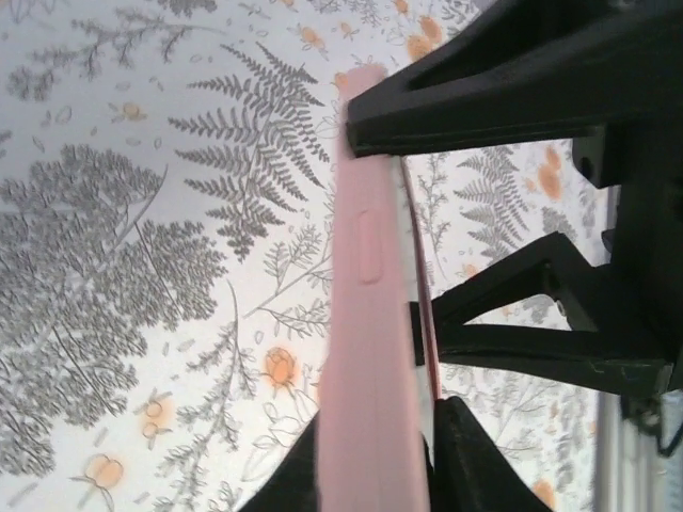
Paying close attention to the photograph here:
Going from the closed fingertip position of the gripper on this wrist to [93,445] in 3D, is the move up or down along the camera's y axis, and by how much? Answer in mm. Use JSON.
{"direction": "down", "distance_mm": 47}

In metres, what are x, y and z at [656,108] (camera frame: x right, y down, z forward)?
(0.059, -0.027, 0.080)

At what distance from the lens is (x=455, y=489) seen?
0.200 feet

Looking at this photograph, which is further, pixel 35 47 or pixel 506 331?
pixel 35 47

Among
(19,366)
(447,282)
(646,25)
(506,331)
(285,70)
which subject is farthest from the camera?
(447,282)

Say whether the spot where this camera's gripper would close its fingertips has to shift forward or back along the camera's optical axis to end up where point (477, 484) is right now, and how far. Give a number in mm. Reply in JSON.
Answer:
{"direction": "back", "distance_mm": 37}

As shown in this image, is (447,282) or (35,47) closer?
(35,47)

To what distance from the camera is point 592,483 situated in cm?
38.2

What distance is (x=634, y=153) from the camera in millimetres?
129

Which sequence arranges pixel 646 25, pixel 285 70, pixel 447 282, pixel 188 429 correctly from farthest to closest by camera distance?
pixel 447 282, pixel 285 70, pixel 188 429, pixel 646 25

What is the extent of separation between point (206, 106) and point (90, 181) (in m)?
0.084

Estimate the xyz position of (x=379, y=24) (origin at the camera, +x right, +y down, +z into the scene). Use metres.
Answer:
(0.034, -0.205, 0.404)

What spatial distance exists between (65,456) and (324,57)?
0.298m

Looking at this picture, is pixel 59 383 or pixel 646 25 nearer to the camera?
pixel 646 25

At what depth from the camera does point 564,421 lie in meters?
0.385

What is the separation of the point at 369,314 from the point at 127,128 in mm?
233

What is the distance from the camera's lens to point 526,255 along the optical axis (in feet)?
0.550

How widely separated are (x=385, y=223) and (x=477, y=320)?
0.992 ft

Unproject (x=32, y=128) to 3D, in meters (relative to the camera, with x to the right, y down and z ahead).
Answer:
(-0.146, -0.061, 0.232)

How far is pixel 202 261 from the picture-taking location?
0.843ft

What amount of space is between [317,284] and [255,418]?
0.087 meters

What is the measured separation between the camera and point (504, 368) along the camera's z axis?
5.60 inches

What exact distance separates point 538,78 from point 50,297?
21.8 centimetres

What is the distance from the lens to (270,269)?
0.911 feet

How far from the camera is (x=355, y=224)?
0.086 m

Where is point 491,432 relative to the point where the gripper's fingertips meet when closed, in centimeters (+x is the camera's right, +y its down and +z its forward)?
(10.1, 9.7, 24.0)

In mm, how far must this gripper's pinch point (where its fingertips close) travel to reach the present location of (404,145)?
59
